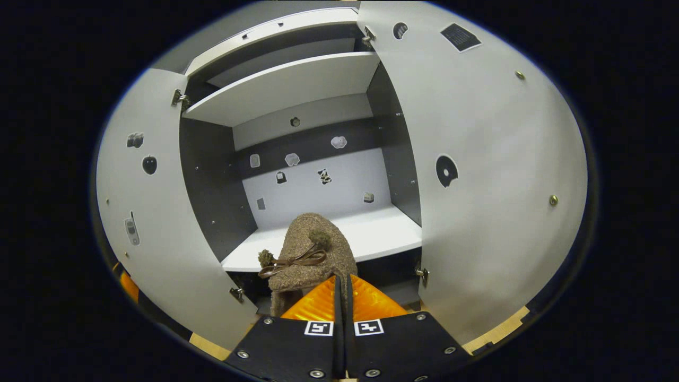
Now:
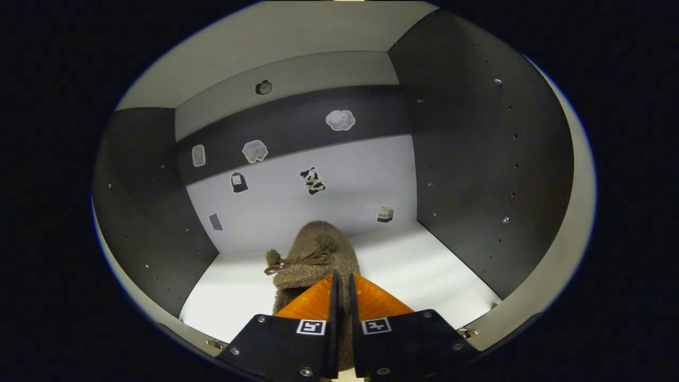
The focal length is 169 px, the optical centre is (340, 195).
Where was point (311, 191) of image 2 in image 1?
[323, 182]
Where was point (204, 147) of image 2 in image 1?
[259, 155]
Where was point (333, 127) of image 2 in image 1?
[335, 146]
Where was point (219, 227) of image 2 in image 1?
[263, 207]
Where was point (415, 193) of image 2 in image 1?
[388, 184]
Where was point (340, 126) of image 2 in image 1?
[339, 145]
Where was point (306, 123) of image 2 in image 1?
[320, 144]
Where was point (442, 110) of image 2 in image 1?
[388, 132]
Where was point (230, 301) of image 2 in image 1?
[267, 245]
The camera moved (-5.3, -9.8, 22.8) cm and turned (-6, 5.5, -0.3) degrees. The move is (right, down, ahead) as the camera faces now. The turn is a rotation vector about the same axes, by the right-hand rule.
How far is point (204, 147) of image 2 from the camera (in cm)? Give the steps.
Same point in image 1: (259, 155)
Lens distortion: too large to triangulate
Depth by eye ≈ 25.6 cm
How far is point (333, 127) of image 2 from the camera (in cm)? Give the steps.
Same point in image 1: (335, 146)
Lens distortion: too large to triangulate
Depth by eye ≈ 28.3 cm
